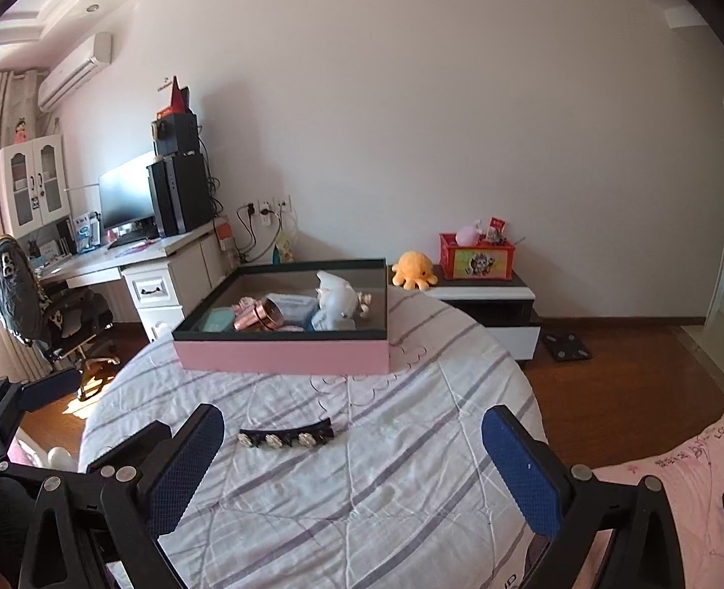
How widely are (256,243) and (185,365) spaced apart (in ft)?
4.223

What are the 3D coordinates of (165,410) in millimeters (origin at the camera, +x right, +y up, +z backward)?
(-231, -132, -292)

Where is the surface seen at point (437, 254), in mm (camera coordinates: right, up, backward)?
(389, 209, -1555)

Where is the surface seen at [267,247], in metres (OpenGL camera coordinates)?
(-0.493, 0.251, -1.566)

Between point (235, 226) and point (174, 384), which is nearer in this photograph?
point (174, 384)

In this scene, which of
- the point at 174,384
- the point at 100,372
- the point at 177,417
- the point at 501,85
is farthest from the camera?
the point at 100,372

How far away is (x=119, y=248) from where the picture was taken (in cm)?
129.5

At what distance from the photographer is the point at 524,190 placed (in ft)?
4.506

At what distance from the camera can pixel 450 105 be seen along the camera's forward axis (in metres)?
1.244

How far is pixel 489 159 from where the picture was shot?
133.5 centimetres

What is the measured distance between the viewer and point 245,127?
1331 millimetres

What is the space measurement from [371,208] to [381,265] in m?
1.013

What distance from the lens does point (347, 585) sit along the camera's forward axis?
0.136 meters

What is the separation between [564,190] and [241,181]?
5.616 feet

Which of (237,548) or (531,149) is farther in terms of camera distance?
(531,149)

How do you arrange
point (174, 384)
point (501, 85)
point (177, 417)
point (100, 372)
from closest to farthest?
1. point (177, 417)
2. point (174, 384)
3. point (501, 85)
4. point (100, 372)

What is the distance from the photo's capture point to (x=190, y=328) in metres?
0.393

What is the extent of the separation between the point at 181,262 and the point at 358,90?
112.1cm

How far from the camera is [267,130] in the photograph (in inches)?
52.69

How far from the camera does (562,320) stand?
1.640m

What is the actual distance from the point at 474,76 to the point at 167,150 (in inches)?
58.48

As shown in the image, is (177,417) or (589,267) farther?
(589,267)

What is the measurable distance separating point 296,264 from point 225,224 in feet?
3.594
